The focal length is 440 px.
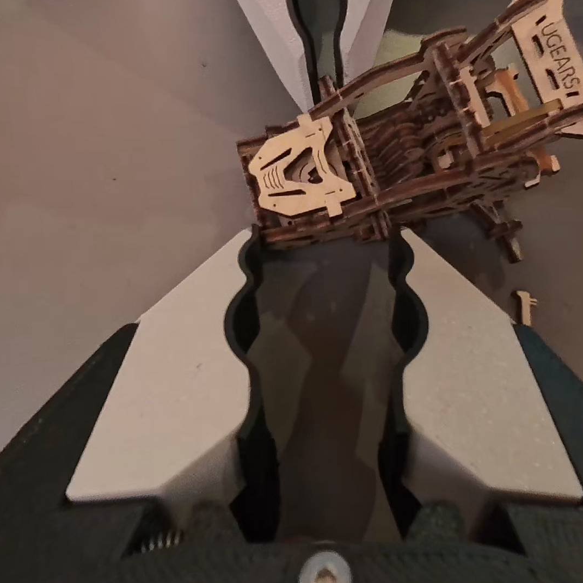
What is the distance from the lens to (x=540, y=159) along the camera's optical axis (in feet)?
0.413

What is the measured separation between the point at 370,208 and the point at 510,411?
0.245 ft

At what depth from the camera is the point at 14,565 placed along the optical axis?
0.192 ft

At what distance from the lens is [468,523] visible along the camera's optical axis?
0.211ft

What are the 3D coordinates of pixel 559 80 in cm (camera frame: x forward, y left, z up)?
(10.8, -7.2, 5.6)

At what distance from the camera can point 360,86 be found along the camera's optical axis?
0.430 ft

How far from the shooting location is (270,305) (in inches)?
5.96

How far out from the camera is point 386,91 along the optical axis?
177mm

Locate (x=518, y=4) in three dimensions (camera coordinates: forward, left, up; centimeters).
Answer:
(11.0, -6.2, 7.8)

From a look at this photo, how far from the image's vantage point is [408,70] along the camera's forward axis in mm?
129

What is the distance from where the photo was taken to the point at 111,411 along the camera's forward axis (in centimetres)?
7.7

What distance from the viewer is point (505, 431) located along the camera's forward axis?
0.068m

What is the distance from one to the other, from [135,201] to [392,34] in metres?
0.130

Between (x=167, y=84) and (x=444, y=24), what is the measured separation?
4.92 inches

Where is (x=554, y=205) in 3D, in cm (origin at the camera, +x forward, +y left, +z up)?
(17.4, -11.2, 3.7)
